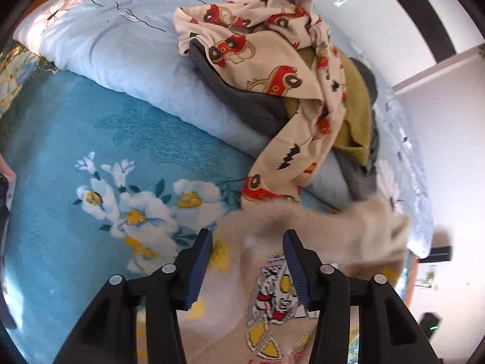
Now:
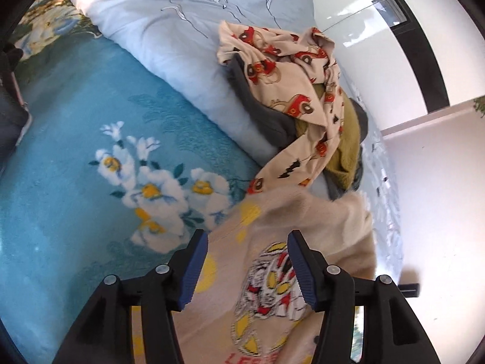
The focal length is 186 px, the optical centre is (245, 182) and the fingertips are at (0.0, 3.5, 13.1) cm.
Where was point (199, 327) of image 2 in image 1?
[207, 343]
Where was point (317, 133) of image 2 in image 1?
[313, 109]
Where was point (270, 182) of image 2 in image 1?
[269, 177]
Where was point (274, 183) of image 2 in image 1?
[274, 177]
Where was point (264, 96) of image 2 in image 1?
[236, 79]
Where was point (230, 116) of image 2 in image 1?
[205, 112]
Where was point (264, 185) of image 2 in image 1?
[262, 181]
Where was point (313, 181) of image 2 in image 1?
[320, 164]
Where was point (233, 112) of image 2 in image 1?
[206, 106]
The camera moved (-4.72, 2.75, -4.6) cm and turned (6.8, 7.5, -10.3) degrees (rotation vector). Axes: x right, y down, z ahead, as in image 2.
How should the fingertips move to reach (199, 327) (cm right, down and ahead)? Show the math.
In image 1: (207, 343)
Lens distortion: too large to triangulate
Estimated depth ≈ 18.3 cm
Right of the camera ≈ -6.0 cm
Down from the camera ≈ 18.9 cm
Offset = (right, down, depth) − fingertips = (-6.0, 18.9, 18.3) − (0.0, 3.5, 13.1) = (-6.0, 15.4, 5.2) cm
Between the fingers? no
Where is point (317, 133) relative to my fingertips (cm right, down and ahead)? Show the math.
In image 1: (313, 109)
Lens distortion: significant, but it mostly cancels in the depth
Corrected for the turn = (313, 109) rotated by (-6.8, -7.5, 10.3) degrees = (294, 146)
Parallax in x = 294 − 317 = -23 px
Pixels from centre = 294 − 245 = 49 px
Depth = (focal length × move right − pixels from centre × move ahead) / parallax = (186 × (-4.72) − 49 × (-4.6)) / (-23) = (-877.92 − (-225.4)) / (-23) = -652.52 / (-23) = 28.4 cm
Right of the camera ≈ 12.0 cm
Down from the camera ≈ -8.0 cm
Offset = (right, down, depth) − fingertips = (12.0, -8.0, 28.4) − (0.0, 3.5, 13.1) = (12.0, -11.5, 15.3) cm
Between the fingers? no
